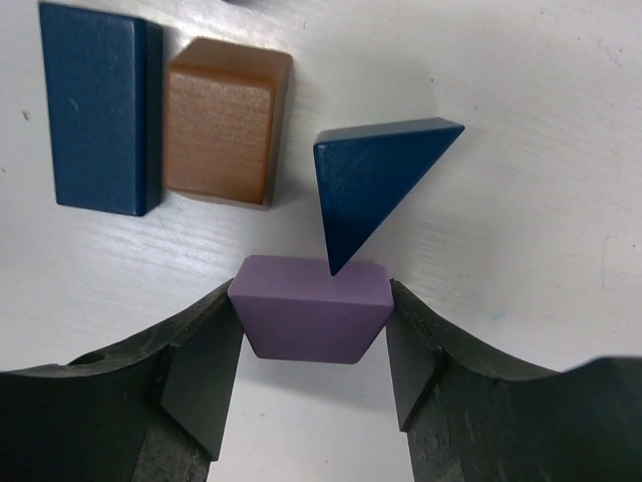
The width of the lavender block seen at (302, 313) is forty-nine millimetres.
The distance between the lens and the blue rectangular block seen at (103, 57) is one hundred eleven millimetres.
